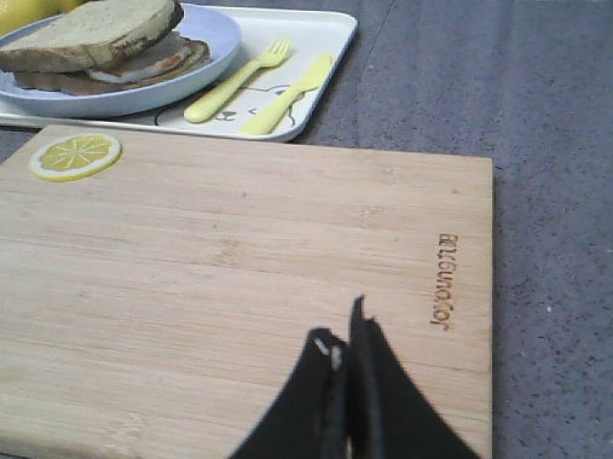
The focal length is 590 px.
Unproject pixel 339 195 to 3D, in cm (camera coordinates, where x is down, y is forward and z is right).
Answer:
(-2.1, 36.6, 2.0)

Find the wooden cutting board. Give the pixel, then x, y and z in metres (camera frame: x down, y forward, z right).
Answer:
(218, 283), at (0.028, 0.314, -0.046)

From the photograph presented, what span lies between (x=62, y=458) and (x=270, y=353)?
0.306 feet

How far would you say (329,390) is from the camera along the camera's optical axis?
0.292 feet

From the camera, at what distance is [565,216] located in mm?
361

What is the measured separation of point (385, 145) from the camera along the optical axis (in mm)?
439

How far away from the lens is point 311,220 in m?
0.35

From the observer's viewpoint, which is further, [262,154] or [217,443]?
[262,154]

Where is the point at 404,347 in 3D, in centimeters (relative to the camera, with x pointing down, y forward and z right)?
(5.4, 27.2, 4.5)

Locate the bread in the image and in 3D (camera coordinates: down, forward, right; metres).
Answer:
(79, 30), at (-0.163, 0.496, -0.186)

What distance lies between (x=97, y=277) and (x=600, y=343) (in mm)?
257

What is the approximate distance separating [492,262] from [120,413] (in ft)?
0.63

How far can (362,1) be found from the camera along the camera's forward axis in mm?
697

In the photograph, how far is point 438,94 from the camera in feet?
1.64

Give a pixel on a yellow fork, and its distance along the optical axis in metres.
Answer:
(235,80), 0.516 metres

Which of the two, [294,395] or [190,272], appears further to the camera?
[190,272]

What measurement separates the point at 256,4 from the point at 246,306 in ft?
1.69

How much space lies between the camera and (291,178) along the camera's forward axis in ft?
1.26

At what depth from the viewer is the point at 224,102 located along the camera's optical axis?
1.637 ft

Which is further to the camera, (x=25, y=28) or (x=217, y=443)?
(x=25, y=28)
